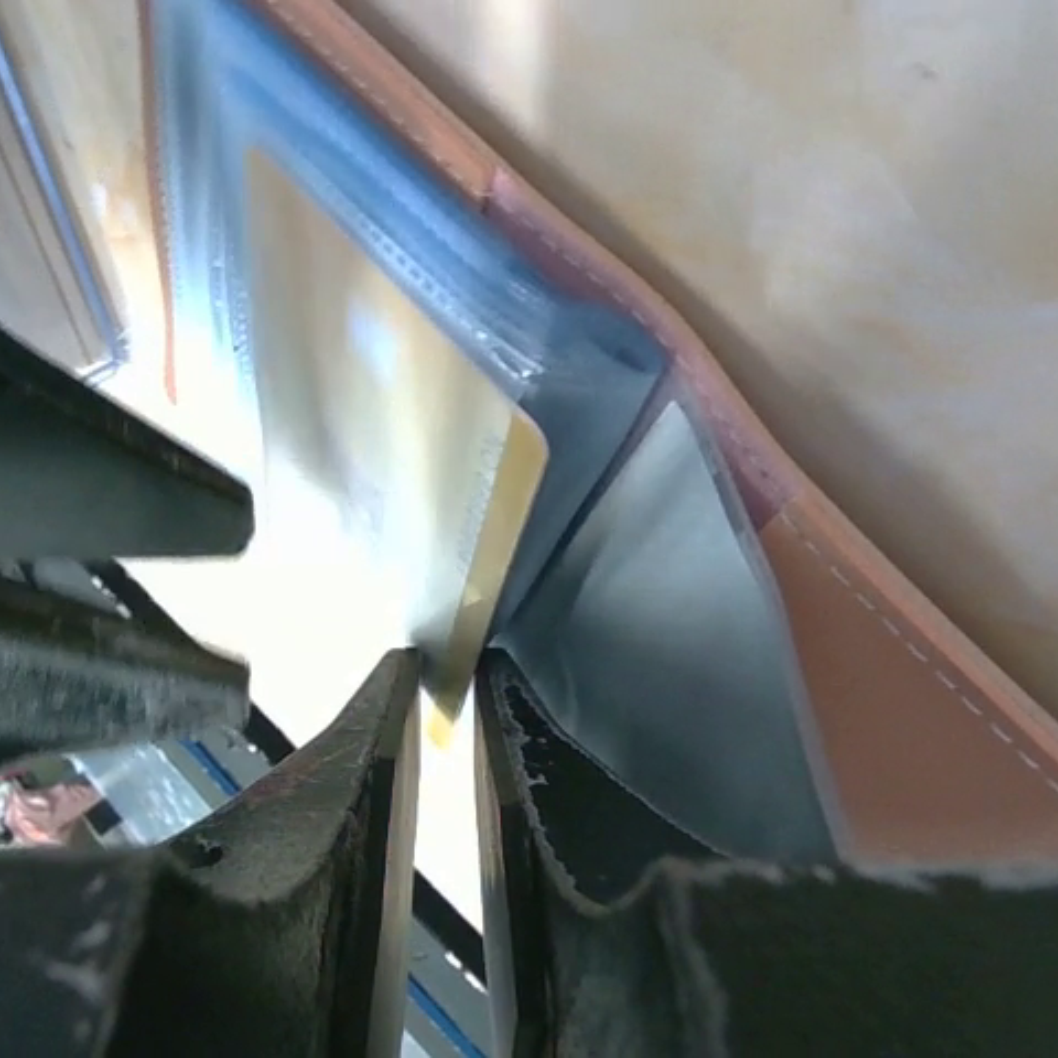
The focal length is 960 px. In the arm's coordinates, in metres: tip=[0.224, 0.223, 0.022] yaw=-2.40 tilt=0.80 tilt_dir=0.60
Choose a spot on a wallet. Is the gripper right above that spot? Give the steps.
Wallet: at (909, 765)
Spot straight below the gripper: (447, 666)
Error right in the picture ≈ 0.063 m
Error up in the picture ≈ 0.039 m, ignoring height (the point only appears below the landing spot because of the viewpoint)
Picture right, in the arm's axes = (cos(yaw), sin(yaw)) = (cos(-2.40), sin(-2.40)) = (-0.737, -0.675)
Picture up, in the arm's axes = (-sin(yaw), cos(yaw)) = (0.675, -0.737)
Move = error right · picture right + error up · picture up = 0.063 · (-0.737, -0.675) + 0.039 · (0.675, -0.737) = (-0.020, -0.071) m
Goal = tip + move = (0.224, 0.223) + (-0.020, -0.071) = (0.204, 0.152) m
Length of the move = √((-0.020)² + (-0.071)²) = 0.074 m
Lined up (within 0.02 m)? 0.074 ≥ 0.02, so no
